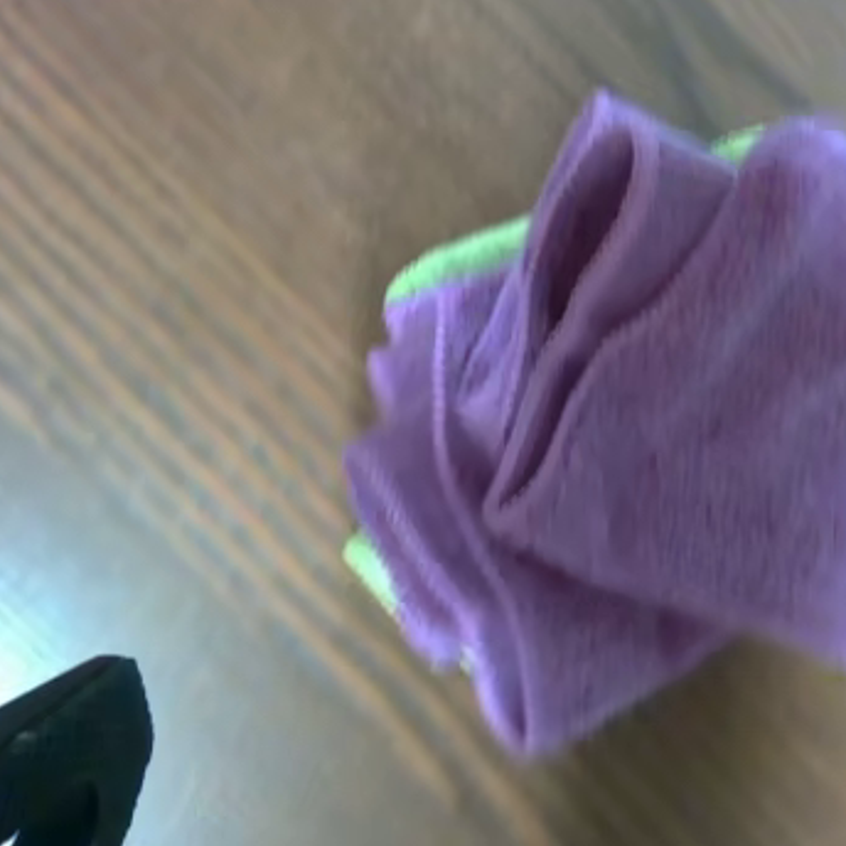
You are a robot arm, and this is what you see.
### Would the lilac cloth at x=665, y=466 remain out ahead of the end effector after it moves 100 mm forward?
No

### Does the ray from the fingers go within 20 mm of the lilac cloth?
No

